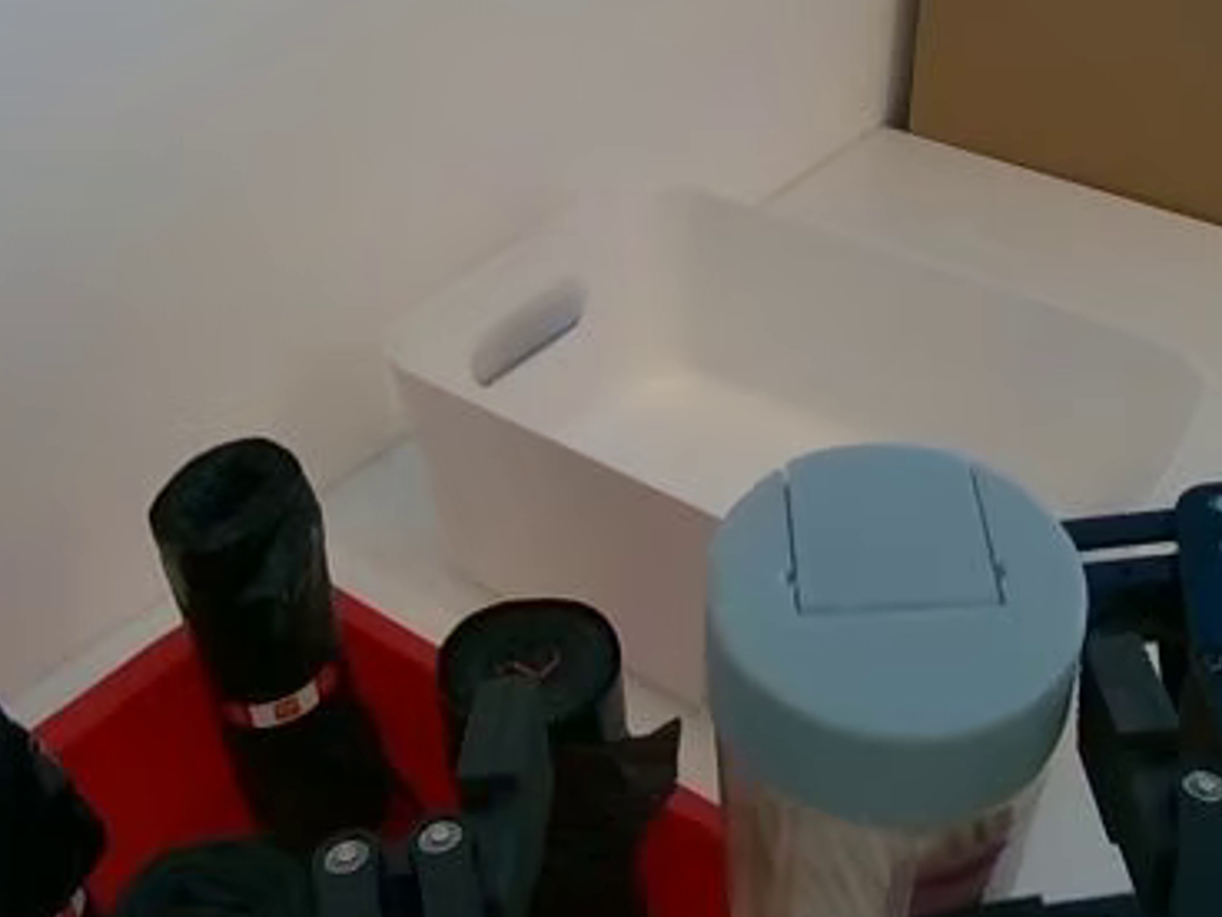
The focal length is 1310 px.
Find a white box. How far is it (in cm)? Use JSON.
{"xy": [675, 340], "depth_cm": 68.5}
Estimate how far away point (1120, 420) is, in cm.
57.3
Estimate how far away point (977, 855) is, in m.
0.17
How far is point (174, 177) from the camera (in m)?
0.50
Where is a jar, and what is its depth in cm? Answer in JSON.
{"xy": [898, 596], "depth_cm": 16.3}
